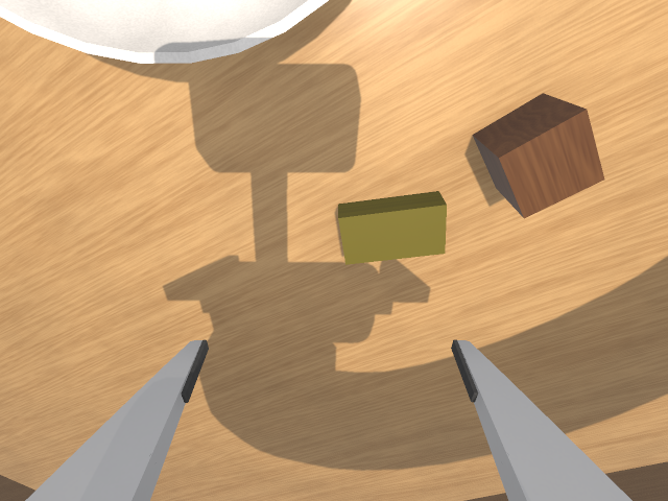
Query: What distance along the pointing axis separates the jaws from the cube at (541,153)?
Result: Approx. 6.1 centimetres
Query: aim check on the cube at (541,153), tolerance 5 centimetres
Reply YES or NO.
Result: NO
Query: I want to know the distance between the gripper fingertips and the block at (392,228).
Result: Approx. 8.7 centimetres
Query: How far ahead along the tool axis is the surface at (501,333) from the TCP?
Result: Approx. 9.6 centimetres
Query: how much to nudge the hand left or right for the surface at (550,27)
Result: Right 9.2 centimetres
